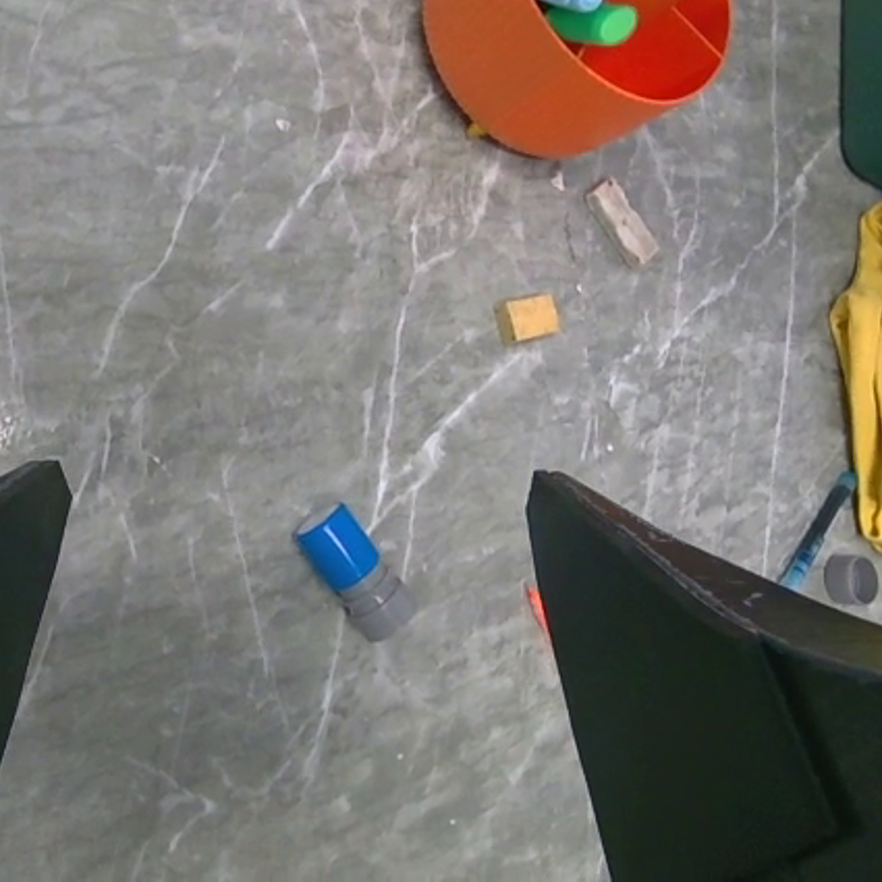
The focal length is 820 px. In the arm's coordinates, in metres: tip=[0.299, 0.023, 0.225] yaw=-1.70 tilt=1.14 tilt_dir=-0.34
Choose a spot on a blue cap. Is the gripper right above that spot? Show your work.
Blue cap: pixel (337, 544)
Spot straight below the gripper: (97, 526)
Gap right in the picture ≈ 0.100 m
Gap up in the picture ≈ -0.005 m
Picture right, in the arm's axes = (cos(yaw), sin(yaw)) = (cos(-1.70), sin(-1.70)) = (-0.129, -0.992)
Picture up, in the arm's axes = (-sin(yaw), cos(yaw)) = (0.992, -0.129)
Move = gap right × picture right + gap up × picture up = 0.100 × (-0.129, -0.992) + (-0.005) × (0.992, -0.129) = (-0.018, -0.099) m
New position = tip + move = (0.299, 0.023) + (-0.018, -0.099) = (0.281, -0.076) m
Length of the move = √((-0.018)² + (-0.099)²) = 0.101 m
Lined up (within 0.02 m)? 0.101 ≥ 0.02, so no
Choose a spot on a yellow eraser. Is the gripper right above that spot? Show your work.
Yellow eraser: pixel (530, 316)
Spot straight below the gripper: (97, 526)
Gap right in the picture ≈ 0.219 m
Gap up in the picture ≈ 0.120 m
Picture right, in the arm's axes = (cos(yaw), sin(yaw)) = (cos(-1.70), sin(-1.70)) = (-0.129, -0.992)
Picture up, in the arm's axes = (-sin(yaw), cos(yaw)) = (0.992, -0.129)
Move = gap right × picture right + gap up × picture up = 0.219 × (-0.129, -0.992) + 0.120 × (0.992, -0.129) = (0.091, -0.233) m
New position = tip + move = (0.299, 0.023) + (0.091, -0.233) = (0.390, -0.210) m
Length of the move = √(0.091² + (-0.233)²) = 0.250 m
Lined up (within 0.02 m)? 0.250 ≥ 0.02, so no
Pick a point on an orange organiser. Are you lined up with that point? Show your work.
Orange organiser: pixel (553, 98)
Spot straight below the gripper: (97, 526)
Gap right in the picture ≈ 0.192 m
Gap up in the picture ≈ 0.213 m
Picture right, in the arm's axes = (cos(yaw), sin(yaw)) = (cos(-1.70), sin(-1.70)) = (-0.129, -0.992)
Picture up, in the arm's axes = (-sin(yaw), cos(yaw)) = (0.992, -0.129)
Move = gap right × picture right + gap up × picture up = 0.192 × (-0.129, -0.992) + 0.213 × (0.992, -0.129) = (0.187, -0.218) m
New position = tip + move = (0.299, 0.023) + (0.187, -0.218) = (0.486, -0.195) m
Length of the move = √(0.187² + (-0.218)²) = 0.287 m
Lined up (within 0.02 m)? 0.287 ≥ 0.02, so no
